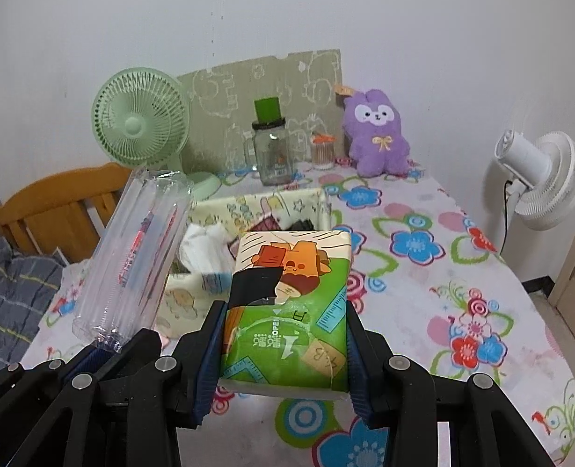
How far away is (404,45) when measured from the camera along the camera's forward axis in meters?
0.555

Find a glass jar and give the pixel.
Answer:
(272,149)

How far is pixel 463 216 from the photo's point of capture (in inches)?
16.60

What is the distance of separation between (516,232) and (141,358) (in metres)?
1.186

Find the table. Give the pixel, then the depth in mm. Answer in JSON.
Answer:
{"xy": [462, 271], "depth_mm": 321}

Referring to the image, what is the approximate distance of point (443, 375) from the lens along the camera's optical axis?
8.43 inches

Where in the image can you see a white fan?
(539, 177)

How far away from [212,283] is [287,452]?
15.7 cm

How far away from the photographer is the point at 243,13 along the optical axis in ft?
1.732

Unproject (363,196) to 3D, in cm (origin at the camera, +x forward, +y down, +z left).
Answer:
(52.3, -6.9, -14.1)

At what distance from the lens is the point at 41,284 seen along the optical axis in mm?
697

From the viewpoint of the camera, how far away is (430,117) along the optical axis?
2.139ft

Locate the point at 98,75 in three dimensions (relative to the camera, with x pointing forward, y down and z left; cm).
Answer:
(58.5, -44.2, 52.4)

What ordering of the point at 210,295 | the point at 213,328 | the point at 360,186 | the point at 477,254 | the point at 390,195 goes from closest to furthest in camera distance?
the point at 213,328 → the point at 210,295 → the point at 477,254 → the point at 390,195 → the point at 360,186

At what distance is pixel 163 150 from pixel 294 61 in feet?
1.199

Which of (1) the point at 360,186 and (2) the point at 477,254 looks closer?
(2) the point at 477,254

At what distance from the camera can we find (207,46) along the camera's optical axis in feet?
1.879

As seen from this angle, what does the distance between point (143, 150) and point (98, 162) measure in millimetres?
378

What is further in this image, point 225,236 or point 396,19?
point 396,19

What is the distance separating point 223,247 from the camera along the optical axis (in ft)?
1.069
